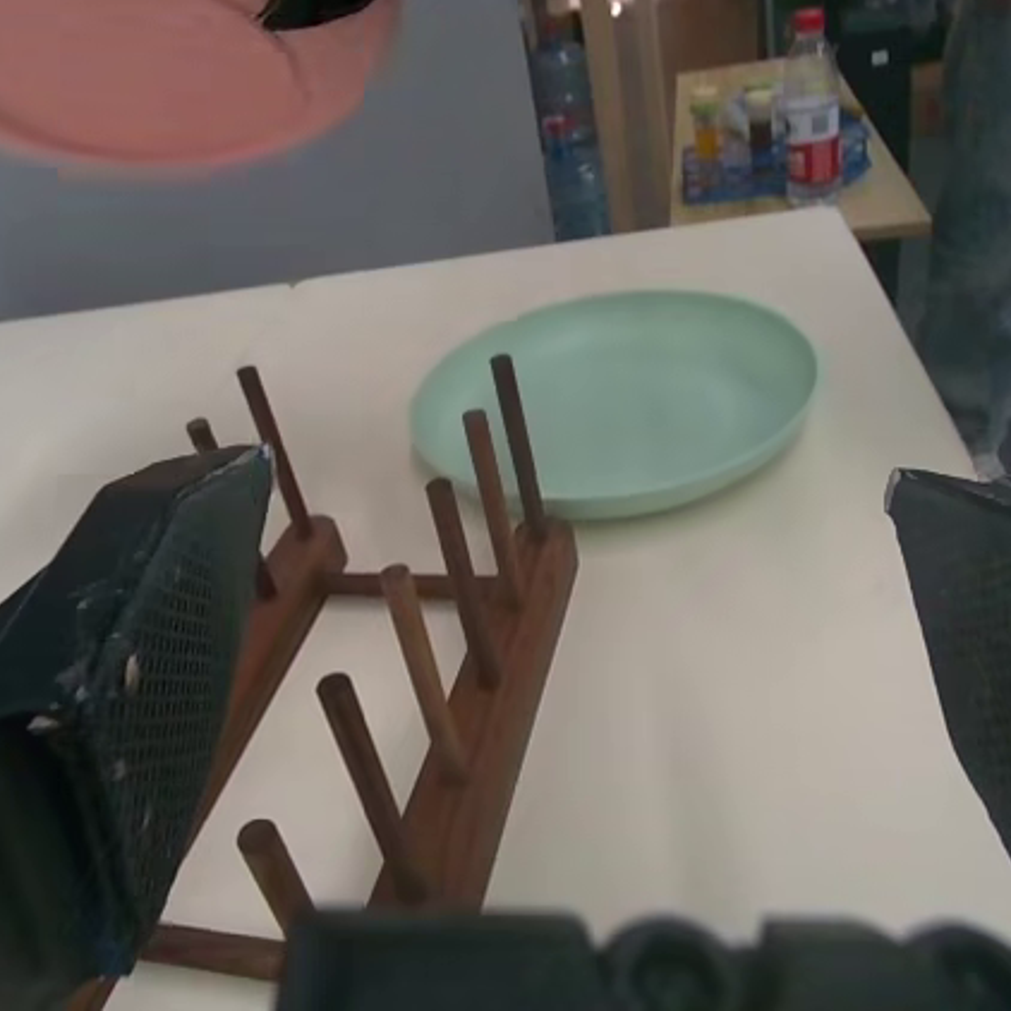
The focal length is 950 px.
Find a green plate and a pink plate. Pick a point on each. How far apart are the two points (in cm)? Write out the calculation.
Green plate: at (657, 394), depth ≈ 45.0 cm
Pink plate: at (56, 5), depth ≈ 28.2 cm
Offset across the image ≈ 23.3 cm
Depth offset = 45.0 - 28.2 = 16.8 cm
Total distance = √(offset across the image² + depth offset²) = √(23.3² + 16.8²) = 28.7 cm
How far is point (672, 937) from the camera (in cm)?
5.1
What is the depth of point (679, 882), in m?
0.248
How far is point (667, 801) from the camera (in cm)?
26.9
